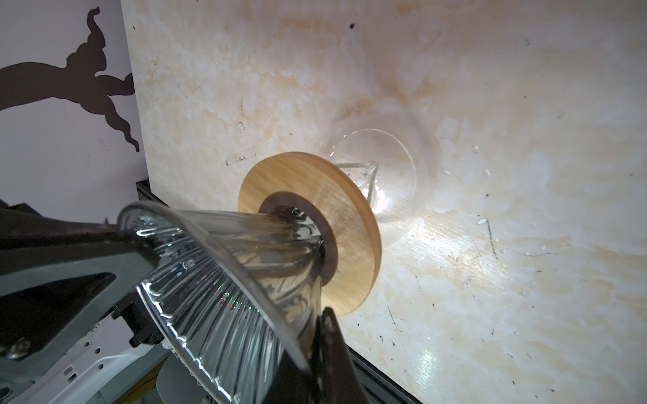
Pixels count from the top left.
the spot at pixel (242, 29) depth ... 26.0 centimetres
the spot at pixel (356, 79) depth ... 20.9 centimetres
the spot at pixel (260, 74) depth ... 26.4 centimetres
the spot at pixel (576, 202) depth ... 15.5 centimetres
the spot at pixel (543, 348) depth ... 19.1 centimetres
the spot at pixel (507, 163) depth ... 16.8 centimetres
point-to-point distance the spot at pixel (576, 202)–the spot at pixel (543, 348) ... 12.3 centimetres
